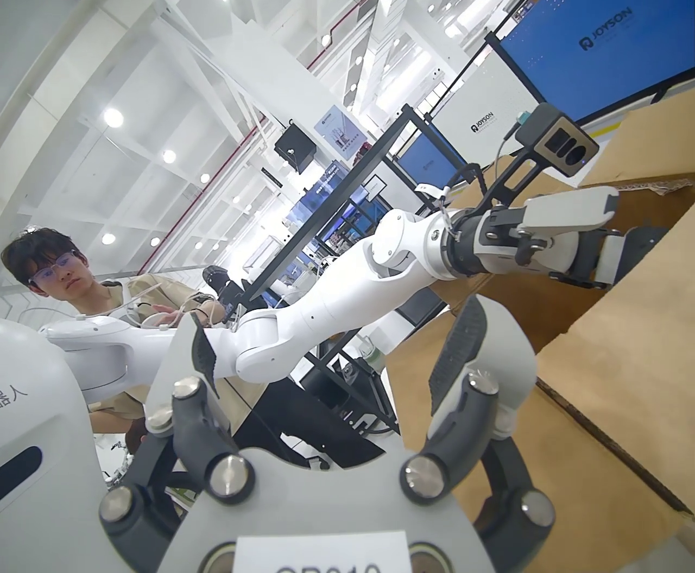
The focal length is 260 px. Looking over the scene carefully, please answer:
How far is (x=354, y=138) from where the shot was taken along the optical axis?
3848 mm

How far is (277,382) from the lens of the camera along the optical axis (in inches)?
35.94

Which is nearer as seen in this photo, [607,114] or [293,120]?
[607,114]

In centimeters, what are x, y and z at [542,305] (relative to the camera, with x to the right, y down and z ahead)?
(29.3, 2.5, 36.9)

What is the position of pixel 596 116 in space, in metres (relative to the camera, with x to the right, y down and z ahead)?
(2.128, -1.427, 1.935)

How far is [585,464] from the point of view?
0.143 m

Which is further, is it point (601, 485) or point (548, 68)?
point (548, 68)

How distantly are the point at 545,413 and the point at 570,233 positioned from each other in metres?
0.141

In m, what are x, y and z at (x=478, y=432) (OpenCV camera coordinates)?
(0.036, 0.037, 0.067)

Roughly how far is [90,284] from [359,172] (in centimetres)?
100.2

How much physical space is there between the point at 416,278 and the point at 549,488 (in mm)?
228

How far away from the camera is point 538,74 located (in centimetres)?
200.1

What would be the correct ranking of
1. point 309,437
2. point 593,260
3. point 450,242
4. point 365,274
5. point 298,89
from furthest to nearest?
point 298,89 > point 309,437 > point 365,274 > point 450,242 > point 593,260

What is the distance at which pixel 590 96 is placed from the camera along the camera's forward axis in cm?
185.6

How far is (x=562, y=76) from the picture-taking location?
1889 millimetres

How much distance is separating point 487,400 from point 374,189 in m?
3.665

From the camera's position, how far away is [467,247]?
0.248m

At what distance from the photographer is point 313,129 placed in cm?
389.7

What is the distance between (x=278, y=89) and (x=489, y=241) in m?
4.799

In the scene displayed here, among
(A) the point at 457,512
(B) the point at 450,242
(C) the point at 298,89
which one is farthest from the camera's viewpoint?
(C) the point at 298,89

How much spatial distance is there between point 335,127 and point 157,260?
479.0cm

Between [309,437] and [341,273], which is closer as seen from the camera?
[341,273]

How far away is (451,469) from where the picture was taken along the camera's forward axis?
0.060 metres
